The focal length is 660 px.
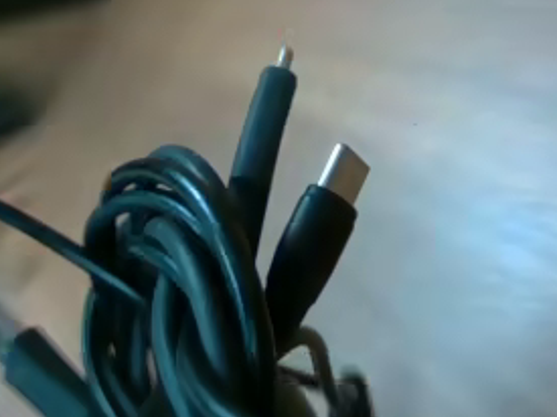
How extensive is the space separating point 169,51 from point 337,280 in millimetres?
368

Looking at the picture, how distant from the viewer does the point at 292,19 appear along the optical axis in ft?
1.65

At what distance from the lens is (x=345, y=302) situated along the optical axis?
34.1 centimetres

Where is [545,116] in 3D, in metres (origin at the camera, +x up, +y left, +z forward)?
(0.043, -0.124, 0.311)

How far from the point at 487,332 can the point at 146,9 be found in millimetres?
580

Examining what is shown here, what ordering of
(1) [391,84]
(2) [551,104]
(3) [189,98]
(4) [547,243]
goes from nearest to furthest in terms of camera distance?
(4) [547,243], (2) [551,104], (1) [391,84], (3) [189,98]

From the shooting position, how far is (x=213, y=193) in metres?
0.09

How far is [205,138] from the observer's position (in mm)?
511

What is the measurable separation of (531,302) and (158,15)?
537 mm

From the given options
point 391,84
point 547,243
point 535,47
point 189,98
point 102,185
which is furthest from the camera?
point 102,185

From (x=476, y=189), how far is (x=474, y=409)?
102 millimetres

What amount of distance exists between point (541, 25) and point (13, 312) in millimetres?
500

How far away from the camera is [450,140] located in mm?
343

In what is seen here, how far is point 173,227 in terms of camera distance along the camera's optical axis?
0.09 m

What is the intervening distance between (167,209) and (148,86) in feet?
1.83

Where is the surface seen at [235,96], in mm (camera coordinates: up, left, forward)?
(88, 34, 509)

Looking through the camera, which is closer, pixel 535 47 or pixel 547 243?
pixel 547 243

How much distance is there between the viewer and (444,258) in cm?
31.4

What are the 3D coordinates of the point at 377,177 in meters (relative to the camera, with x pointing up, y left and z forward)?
(0.018, -0.054, 0.367)

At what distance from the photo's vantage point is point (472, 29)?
14.51 inches

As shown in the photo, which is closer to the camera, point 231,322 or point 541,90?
point 231,322

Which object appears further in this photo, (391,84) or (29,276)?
(29,276)

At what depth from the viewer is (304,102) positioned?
1.459ft
